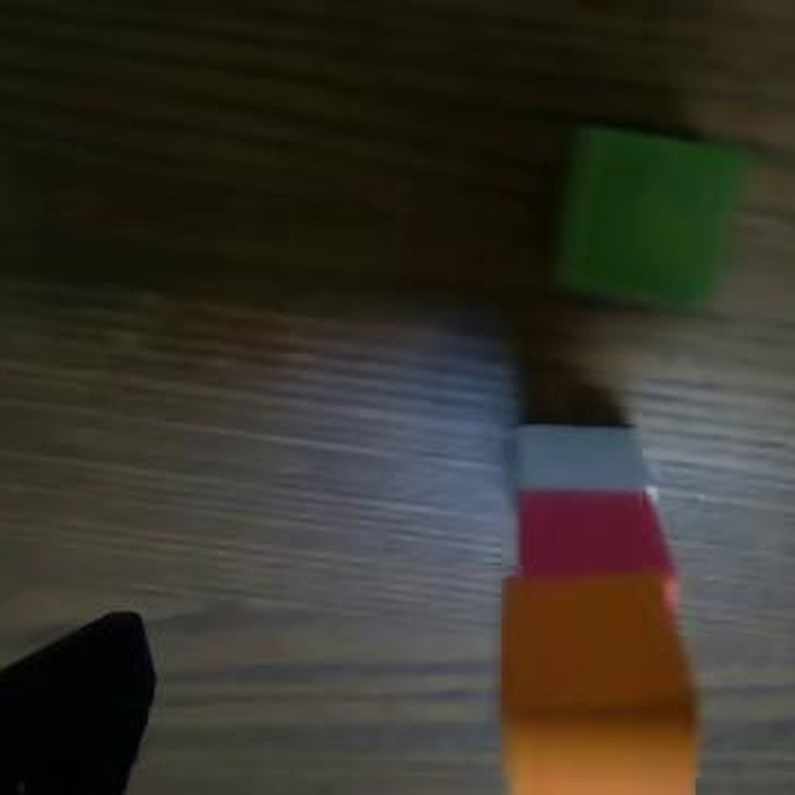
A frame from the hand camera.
<question>Would you mind estimating how wide the green cube is? No need to be exact.</question>
<answer>3 cm</answer>
<question>What's the camera depth reading for the green cube? No need to be exact.</question>
<answer>12 cm</answer>
